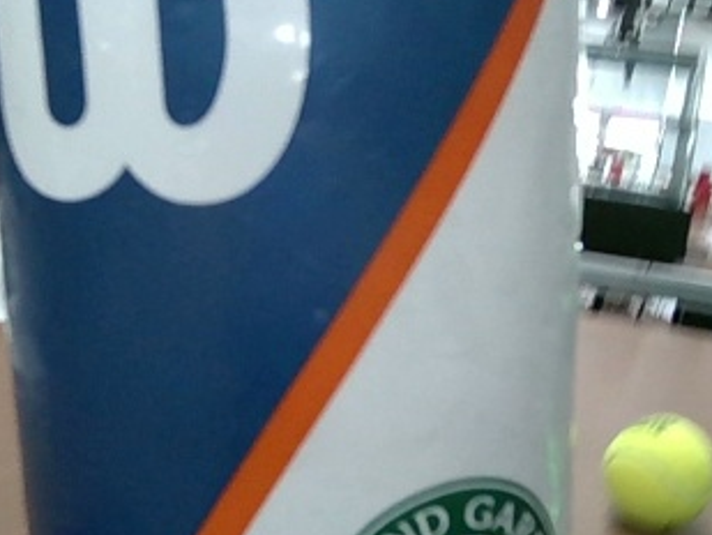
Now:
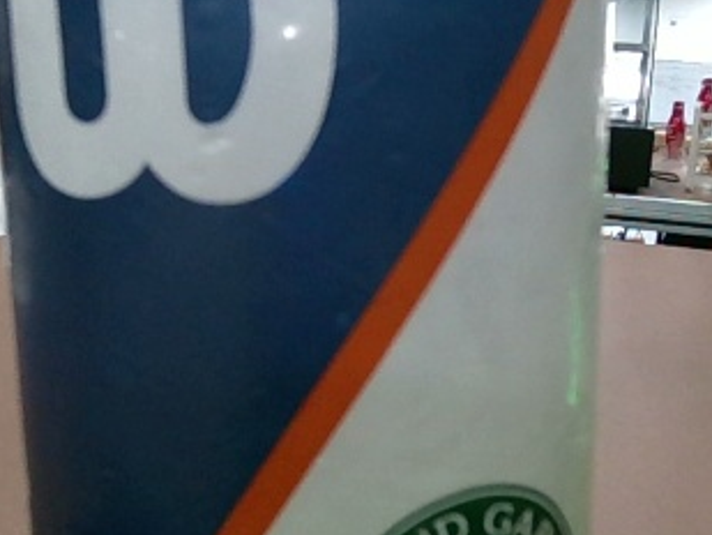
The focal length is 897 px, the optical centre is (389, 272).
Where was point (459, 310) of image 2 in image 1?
moved
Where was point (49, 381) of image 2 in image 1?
on the gripper
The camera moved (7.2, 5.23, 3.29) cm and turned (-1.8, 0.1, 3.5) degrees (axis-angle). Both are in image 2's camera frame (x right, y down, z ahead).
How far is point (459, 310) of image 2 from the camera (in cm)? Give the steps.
Match in image 1: it moved, so can't triangulate
Depth by eye ≈ 7.7 cm
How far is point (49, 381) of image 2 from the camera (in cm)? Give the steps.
Match in image 1: it moves with the camera, so can't triangulate
Depth by eye ≈ 8.3 cm
